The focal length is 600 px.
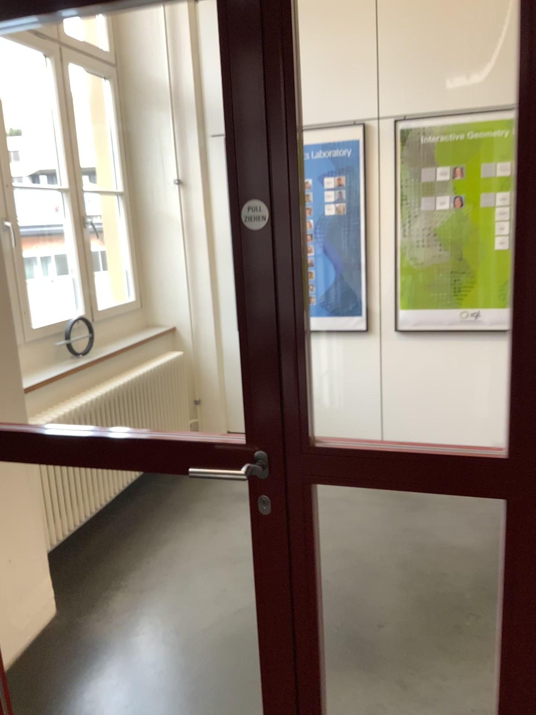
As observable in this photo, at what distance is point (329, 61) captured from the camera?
12.0ft

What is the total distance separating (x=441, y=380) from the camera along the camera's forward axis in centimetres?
389

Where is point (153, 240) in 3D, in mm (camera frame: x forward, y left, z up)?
(4258, 805, 778)

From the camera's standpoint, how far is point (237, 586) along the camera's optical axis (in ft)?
8.77

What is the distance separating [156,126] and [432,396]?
2.59 metres

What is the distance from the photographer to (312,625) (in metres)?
1.51

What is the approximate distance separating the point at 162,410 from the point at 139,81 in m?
2.21

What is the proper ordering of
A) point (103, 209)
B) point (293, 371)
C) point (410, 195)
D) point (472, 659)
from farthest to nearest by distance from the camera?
point (103, 209) > point (410, 195) > point (472, 659) > point (293, 371)

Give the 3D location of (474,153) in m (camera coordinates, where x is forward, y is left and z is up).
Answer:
(3.55, -1.23, 1.16)

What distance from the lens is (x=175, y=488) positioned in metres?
3.72

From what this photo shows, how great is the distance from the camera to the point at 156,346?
4176mm

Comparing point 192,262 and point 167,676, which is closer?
point 167,676

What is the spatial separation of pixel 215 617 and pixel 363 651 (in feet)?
2.04

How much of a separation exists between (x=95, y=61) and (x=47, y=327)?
5.49ft

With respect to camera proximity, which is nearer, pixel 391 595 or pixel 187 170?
pixel 391 595

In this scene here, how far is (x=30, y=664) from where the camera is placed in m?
2.27

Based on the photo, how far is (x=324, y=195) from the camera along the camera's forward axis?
12.7ft

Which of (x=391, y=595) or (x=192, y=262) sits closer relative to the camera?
(x=391, y=595)

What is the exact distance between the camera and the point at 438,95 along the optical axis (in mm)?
3521

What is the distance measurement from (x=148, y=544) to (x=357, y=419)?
171 cm

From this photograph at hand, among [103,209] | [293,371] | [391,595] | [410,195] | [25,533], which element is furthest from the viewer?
[103,209]

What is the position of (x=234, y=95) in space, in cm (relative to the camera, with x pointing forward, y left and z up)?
(122, 7, 52)

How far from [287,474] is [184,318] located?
307 centimetres
